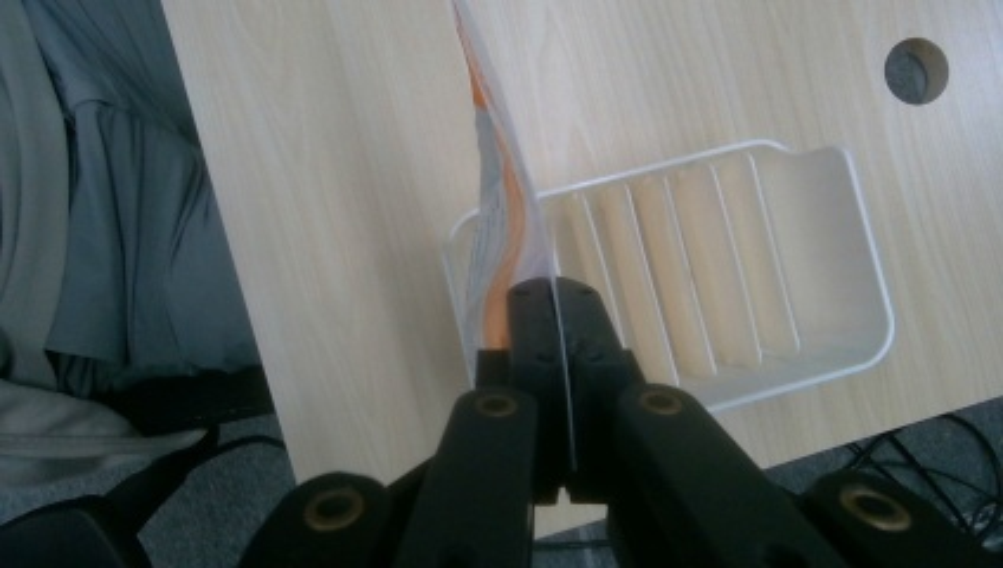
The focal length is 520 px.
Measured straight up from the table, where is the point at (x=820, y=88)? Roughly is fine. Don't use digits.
zero centimetres
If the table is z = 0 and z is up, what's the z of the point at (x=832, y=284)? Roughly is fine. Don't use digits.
seven centimetres
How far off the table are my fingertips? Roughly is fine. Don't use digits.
twenty-five centimetres
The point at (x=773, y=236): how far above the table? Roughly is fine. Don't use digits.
three centimetres
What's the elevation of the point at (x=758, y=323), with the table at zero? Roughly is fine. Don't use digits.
two centimetres
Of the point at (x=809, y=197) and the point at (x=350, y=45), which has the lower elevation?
the point at (x=350, y=45)
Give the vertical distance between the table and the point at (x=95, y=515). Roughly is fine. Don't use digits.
seven centimetres
